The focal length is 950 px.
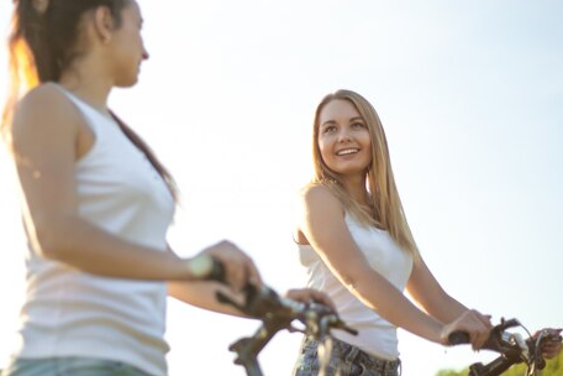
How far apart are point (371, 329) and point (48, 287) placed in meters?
2.02

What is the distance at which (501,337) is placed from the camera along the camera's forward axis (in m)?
4.17

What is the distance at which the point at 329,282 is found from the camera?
4004 millimetres

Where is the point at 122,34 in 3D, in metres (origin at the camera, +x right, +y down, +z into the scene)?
(-0.43, -0.42, 2.58)

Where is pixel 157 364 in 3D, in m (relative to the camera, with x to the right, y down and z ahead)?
(-0.31, 0.44, 2.34)

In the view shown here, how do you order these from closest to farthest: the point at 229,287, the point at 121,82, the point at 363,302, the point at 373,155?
1. the point at 229,287
2. the point at 121,82
3. the point at 363,302
4. the point at 373,155

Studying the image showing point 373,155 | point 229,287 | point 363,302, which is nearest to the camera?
point 229,287

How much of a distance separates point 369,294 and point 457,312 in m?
1.04

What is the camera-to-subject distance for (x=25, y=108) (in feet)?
7.30

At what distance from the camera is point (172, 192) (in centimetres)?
265

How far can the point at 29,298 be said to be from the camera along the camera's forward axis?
7.41ft

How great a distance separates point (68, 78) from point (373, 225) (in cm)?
204

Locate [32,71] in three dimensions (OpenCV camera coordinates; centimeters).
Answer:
(-68, -32, 256)

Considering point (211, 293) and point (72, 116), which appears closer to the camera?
point (72, 116)

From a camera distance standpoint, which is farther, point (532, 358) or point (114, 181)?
point (532, 358)

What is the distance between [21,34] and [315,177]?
2.01m

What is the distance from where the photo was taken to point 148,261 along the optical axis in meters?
2.06

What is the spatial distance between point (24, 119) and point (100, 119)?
9.5 inches

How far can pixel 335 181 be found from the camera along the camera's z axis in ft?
14.3

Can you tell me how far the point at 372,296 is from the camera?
12.2ft

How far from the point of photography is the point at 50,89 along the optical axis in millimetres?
2276

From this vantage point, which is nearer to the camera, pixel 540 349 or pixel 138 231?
pixel 138 231

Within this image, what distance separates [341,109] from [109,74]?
202 centimetres
